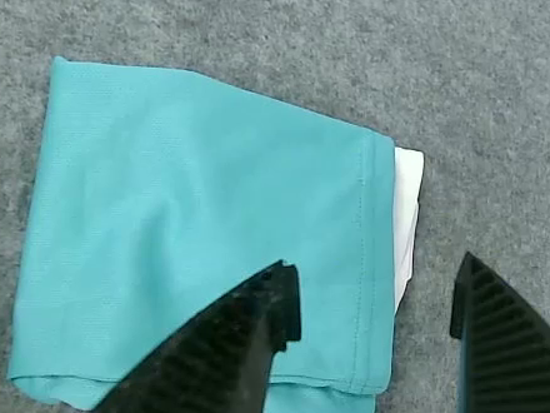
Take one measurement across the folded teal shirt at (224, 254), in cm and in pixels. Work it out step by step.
Actual span ≈ 19.0 cm
Edge pixels: (27, 223), (406, 283)
Apparent span = √((406 − 27)² + (283 − 223)²) = 384 px
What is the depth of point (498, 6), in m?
0.395
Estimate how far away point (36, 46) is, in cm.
28.2
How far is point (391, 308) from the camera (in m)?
0.269
